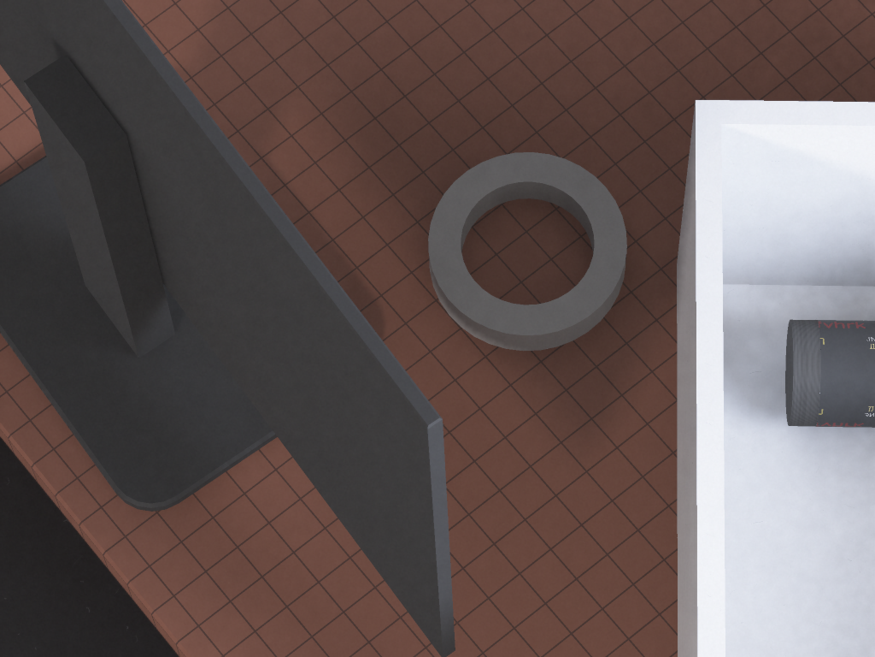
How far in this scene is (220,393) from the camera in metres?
1.974

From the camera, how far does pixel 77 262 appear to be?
2.005 meters

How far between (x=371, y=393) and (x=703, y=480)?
22.3 cm

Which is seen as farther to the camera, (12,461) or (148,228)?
(12,461)

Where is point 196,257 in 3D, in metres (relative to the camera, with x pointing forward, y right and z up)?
(1.779, -0.123, 0.036)

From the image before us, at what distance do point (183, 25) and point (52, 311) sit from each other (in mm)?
198

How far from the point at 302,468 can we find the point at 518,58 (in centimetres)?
31.6

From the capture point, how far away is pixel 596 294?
1.976 meters

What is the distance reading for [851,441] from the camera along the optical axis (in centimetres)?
196.3

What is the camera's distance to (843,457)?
1960mm

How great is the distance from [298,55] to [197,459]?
0.261 m

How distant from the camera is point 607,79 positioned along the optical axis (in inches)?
80.78

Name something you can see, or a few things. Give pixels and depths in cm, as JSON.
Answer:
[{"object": "monitor", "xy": [198, 305], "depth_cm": 186.4}]

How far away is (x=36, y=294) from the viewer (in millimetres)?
1998

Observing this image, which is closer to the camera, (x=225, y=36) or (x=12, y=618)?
(x=225, y=36)

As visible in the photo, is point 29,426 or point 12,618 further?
point 12,618

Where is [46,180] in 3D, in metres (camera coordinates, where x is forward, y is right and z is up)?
(2.024, -0.226, 0.085)

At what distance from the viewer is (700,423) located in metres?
1.738
